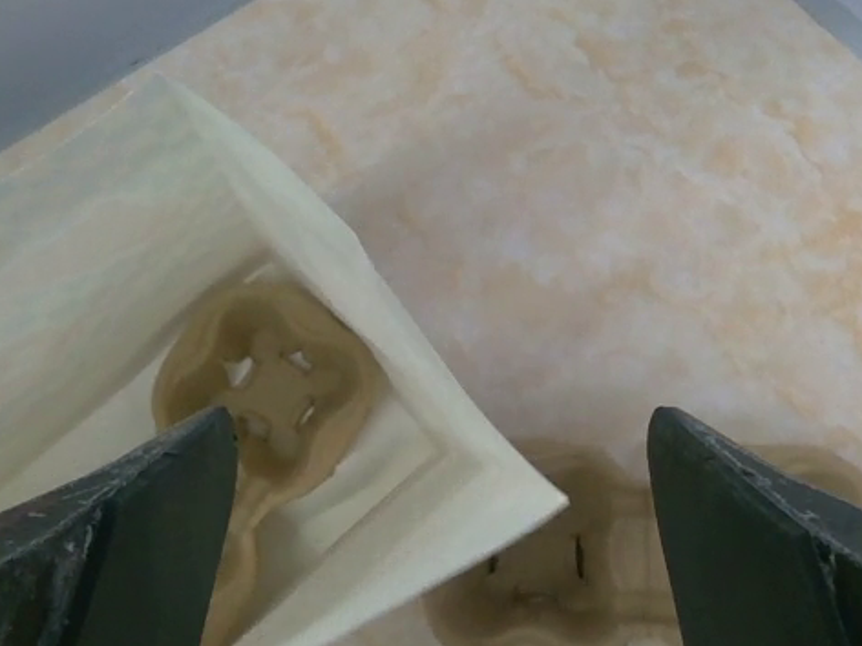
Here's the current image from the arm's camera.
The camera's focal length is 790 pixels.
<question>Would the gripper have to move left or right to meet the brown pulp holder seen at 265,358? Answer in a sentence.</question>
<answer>The answer is left.</answer>
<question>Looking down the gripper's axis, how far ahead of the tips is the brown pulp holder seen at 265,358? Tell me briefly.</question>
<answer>Roughly 18 cm.</answer>
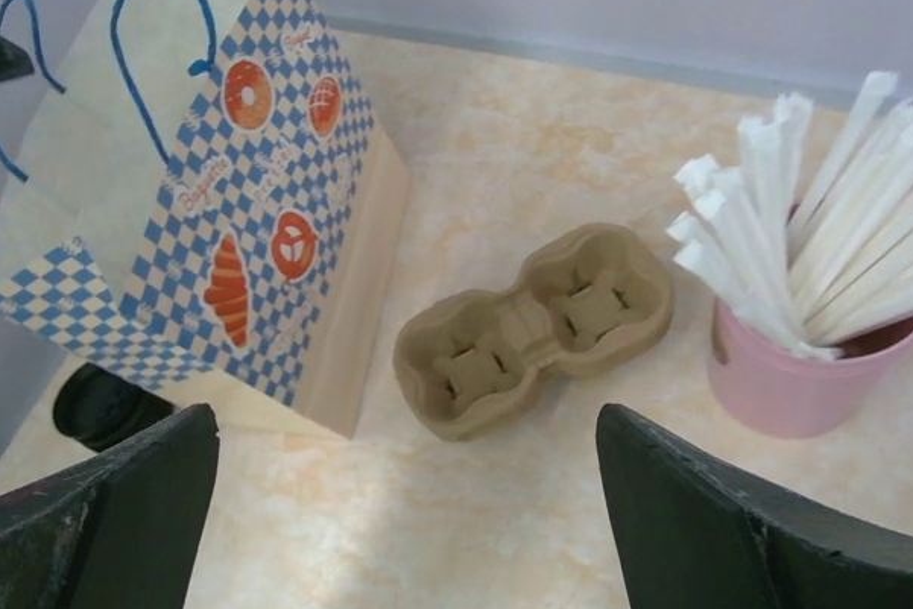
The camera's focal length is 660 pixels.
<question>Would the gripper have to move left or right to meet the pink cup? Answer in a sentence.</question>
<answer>The answer is right.</answer>
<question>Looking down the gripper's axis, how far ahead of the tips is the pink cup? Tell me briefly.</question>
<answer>Roughly 14 cm.</answer>
